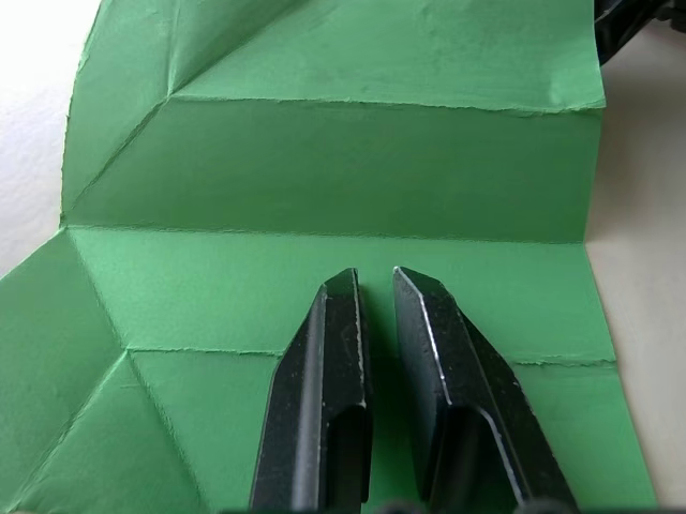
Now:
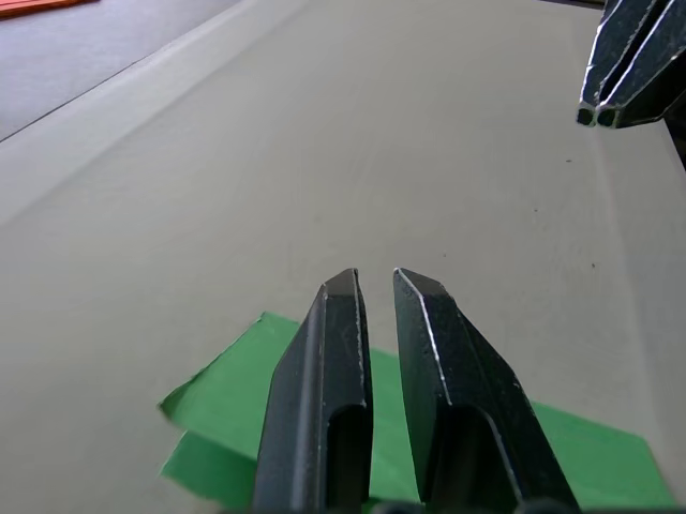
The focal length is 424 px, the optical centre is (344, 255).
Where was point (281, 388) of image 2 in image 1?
on the gripper
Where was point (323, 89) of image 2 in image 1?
out of view
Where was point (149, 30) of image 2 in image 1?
out of view
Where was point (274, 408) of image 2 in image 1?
on the gripper
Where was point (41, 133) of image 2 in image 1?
out of view
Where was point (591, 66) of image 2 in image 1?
moved
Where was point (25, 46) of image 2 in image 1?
out of view
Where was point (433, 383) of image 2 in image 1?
on the gripper
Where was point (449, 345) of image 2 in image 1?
on the gripper
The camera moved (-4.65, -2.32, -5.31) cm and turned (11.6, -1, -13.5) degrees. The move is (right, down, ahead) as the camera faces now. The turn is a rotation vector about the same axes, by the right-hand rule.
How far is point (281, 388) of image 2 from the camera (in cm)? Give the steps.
Same point in image 1: it moves with the camera, so can't triangulate
Depth by eye ≈ 6.5 cm
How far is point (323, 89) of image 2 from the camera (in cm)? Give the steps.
Same point in image 1: out of view, so can't triangulate
Depth by eye ≈ 28.4 cm
